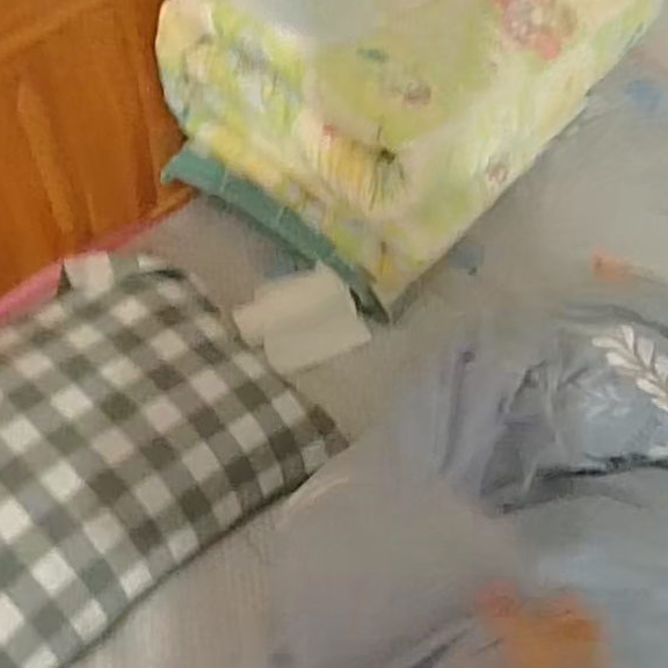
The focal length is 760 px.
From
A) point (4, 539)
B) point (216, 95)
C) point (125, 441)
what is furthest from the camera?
point (216, 95)

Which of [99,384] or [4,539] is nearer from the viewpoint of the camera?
[4,539]

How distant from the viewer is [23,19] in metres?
1.00

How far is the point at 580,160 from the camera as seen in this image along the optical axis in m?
1.52

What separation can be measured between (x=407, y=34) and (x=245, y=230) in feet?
1.26

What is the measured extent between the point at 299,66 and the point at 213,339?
349 millimetres

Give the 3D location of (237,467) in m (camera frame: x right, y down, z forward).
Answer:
(-0.124, 0.171, 0.935)

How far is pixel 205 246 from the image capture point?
125.7 cm

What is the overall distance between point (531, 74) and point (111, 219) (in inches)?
26.18

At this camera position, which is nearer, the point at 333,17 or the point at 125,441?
the point at 125,441

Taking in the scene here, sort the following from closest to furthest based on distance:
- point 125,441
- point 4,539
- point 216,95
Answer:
point 4,539
point 125,441
point 216,95

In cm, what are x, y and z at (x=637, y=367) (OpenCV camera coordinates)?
(38.5, 5.1, 102.3)

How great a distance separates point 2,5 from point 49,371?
448 millimetres

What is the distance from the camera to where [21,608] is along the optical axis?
2.532 feet

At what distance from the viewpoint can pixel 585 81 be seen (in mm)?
1328

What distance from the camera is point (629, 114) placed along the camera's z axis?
1.61 m

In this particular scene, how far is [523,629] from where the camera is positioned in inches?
18.51

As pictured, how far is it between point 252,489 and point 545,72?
2.512 feet

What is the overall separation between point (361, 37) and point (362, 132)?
0.14 meters

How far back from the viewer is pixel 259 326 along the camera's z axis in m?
1.15

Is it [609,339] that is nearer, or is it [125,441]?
[125,441]

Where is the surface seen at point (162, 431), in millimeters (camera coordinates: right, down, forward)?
(-210, 122, 903)

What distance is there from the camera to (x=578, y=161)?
152.1 centimetres
